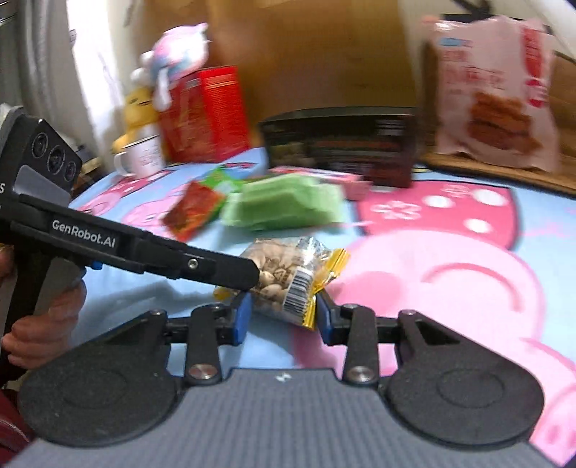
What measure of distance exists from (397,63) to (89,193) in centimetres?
75.0

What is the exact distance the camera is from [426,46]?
0.324 metres

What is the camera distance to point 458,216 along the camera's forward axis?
20.9cm

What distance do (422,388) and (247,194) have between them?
21.4 centimetres

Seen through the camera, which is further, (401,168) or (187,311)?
(401,168)

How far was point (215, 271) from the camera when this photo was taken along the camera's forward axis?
0.413 ft

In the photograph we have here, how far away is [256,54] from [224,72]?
8.1 cm

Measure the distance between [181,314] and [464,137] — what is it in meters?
0.416

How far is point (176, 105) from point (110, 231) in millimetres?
516

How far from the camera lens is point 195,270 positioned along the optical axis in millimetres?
122

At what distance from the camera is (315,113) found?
0.386m

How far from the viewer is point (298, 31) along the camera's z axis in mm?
399

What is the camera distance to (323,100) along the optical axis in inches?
18.47

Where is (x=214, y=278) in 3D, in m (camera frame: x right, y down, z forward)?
(-0.033, 0.024, 0.126)

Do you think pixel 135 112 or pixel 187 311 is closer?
pixel 187 311

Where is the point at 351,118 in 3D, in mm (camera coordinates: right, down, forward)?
(79, -128, 280)

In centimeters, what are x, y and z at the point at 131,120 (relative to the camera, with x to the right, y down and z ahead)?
(-36.8, -27.1, 54.3)

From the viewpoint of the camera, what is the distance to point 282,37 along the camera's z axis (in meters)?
0.421

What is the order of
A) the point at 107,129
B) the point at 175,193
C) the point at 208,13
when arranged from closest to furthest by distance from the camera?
the point at 175,193
the point at 208,13
the point at 107,129

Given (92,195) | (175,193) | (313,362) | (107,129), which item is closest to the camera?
(313,362)

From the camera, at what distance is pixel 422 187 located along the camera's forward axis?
0.894 ft

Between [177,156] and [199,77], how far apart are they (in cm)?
22.2
